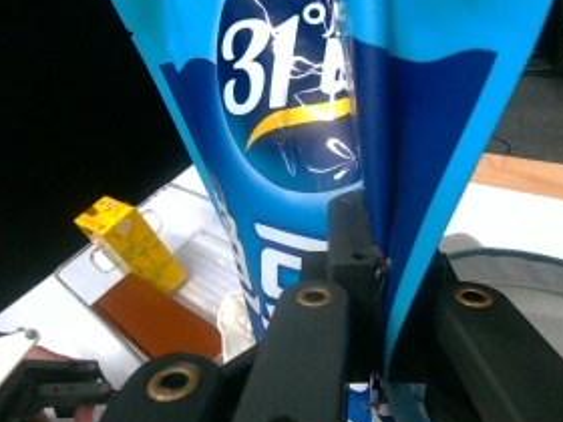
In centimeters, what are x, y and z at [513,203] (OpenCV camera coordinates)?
(22.9, -0.7, 40.9)

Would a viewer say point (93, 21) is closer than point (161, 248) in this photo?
No

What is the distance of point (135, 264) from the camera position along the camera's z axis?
45.4 centimetres

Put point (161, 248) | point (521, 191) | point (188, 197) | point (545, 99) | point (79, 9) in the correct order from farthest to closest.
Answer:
point (545, 99) > point (79, 9) > point (188, 197) > point (161, 248) > point (521, 191)

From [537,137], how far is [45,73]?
1493 mm

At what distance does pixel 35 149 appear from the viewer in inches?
46.15

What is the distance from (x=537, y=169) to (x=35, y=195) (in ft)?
3.888

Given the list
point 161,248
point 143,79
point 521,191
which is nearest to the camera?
point 521,191

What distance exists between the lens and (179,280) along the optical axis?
0.496m

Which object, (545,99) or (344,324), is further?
(545,99)

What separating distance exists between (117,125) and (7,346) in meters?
1.056

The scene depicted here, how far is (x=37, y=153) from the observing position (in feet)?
3.859

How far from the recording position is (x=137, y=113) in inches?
50.84

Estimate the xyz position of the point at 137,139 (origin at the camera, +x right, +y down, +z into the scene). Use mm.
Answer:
(-413, -208, 1315)

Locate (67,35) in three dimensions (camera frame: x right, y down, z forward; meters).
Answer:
(-0.527, -0.437, 1.135)

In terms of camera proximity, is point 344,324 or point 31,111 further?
point 31,111

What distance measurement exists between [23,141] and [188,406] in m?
1.279

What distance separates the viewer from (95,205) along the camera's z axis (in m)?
0.472

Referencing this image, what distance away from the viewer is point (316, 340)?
62 mm

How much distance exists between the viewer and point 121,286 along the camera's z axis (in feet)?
1.441

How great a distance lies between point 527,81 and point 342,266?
6.499 ft

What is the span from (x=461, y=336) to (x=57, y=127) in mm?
1293

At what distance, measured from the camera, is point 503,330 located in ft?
0.201
